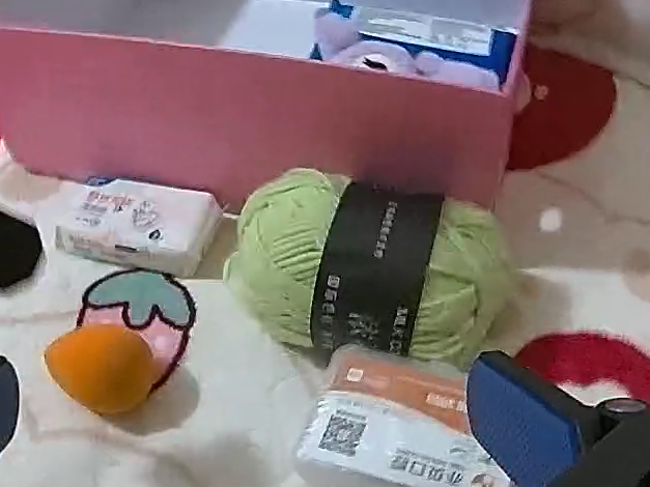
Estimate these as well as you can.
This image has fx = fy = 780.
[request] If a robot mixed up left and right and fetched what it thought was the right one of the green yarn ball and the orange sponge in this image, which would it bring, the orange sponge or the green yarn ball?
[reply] the orange sponge
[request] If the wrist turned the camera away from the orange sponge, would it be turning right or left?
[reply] right
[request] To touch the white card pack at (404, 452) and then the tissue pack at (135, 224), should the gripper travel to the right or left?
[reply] left
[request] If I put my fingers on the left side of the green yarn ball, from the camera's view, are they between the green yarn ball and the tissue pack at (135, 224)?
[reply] yes
